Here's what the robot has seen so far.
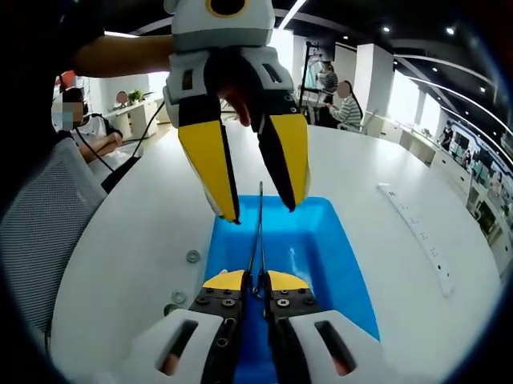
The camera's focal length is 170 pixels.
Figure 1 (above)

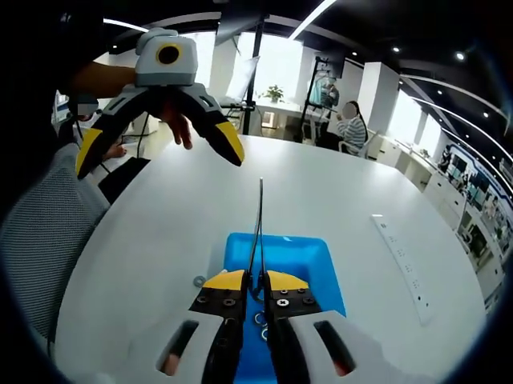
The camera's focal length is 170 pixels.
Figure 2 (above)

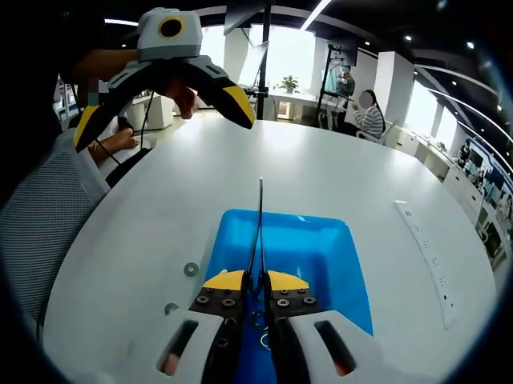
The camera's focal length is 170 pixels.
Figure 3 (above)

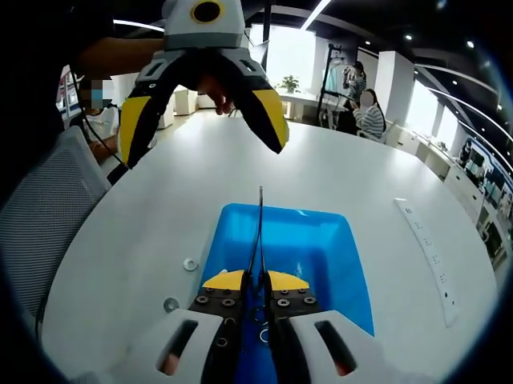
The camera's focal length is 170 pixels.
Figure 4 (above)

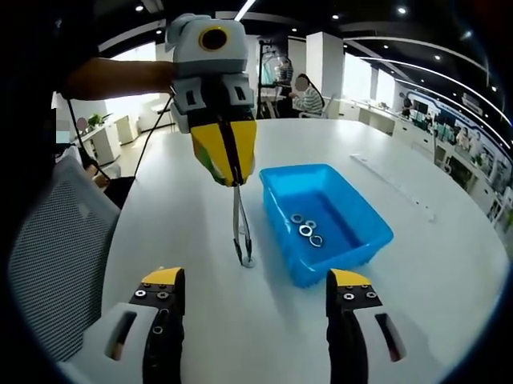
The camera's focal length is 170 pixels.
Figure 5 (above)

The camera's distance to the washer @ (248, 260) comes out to 182 mm.
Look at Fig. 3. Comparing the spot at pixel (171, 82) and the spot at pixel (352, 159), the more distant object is the spot at pixel (352, 159).
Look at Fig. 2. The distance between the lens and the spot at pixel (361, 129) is 1594 mm.
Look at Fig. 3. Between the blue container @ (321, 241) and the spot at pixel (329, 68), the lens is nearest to the blue container @ (321, 241).
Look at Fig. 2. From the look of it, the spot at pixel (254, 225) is 276 mm from the camera.
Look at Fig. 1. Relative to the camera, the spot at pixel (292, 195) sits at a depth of 84 mm.
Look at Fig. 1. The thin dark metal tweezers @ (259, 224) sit 191 mm from the camera.
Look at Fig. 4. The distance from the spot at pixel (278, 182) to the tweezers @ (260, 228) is 137 mm.
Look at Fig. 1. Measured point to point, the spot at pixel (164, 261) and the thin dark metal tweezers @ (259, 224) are 120 mm apart.
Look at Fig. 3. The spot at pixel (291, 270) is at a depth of 163 mm.
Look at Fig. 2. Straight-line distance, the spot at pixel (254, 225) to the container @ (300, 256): 94 mm.
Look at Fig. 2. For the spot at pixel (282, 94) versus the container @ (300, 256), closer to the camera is the container @ (300, 256).
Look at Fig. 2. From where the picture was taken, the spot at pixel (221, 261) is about 212 mm away.
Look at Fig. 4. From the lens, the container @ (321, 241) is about 174 mm away.
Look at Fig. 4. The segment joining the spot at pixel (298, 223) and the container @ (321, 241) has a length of 39 mm.
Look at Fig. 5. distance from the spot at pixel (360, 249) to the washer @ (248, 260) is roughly 119 mm
